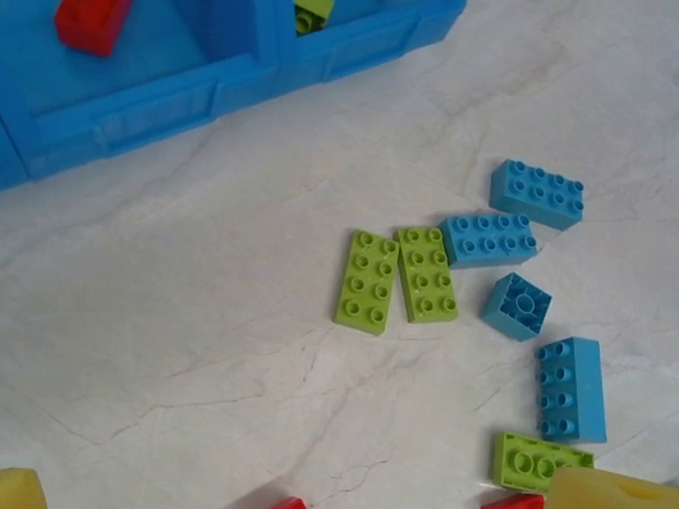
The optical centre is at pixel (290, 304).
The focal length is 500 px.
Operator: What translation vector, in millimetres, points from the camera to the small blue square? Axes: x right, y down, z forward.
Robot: (146, 1, 321)
